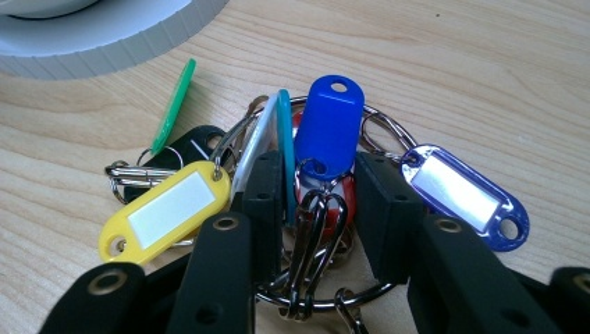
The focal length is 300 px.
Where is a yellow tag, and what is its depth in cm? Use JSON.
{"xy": [163, 209], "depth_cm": 9.3}
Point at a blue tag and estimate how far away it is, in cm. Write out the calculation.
Location: (331, 125)
Endpoints: (301, 122), (358, 133)
Apparent size = sqrt((358 - 301)^2 + (133 - 122)^2) = 58 px
Physical size ≈ 1.8 cm
Distance = focal length * physical size / apparent size = 300 * 1.8 / 58 = 9.3 cm
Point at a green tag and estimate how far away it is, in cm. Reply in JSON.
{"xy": [173, 105], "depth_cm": 12.9}
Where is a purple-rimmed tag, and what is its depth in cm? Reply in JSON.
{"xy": [462, 194], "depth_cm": 10.5}
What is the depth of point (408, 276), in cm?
7.4
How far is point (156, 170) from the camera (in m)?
0.107
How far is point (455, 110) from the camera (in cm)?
13.3
